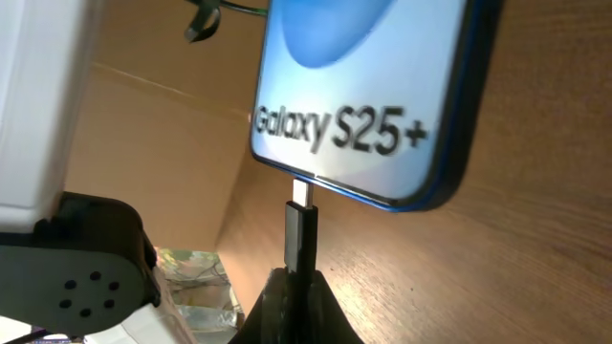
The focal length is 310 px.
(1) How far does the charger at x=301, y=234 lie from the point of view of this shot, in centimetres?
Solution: It's 8.6 cm away.
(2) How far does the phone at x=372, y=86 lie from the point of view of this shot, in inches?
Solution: The camera is 2.6 in from the phone at x=372, y=86.
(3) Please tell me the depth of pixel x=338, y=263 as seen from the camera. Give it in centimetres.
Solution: About 43.2 cm from the camera.
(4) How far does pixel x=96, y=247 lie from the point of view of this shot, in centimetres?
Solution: 19.3 cm, roughly.
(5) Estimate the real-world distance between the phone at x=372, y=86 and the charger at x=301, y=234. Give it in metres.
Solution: Straight line: 0.044 m.
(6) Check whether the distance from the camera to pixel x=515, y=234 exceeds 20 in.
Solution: No.
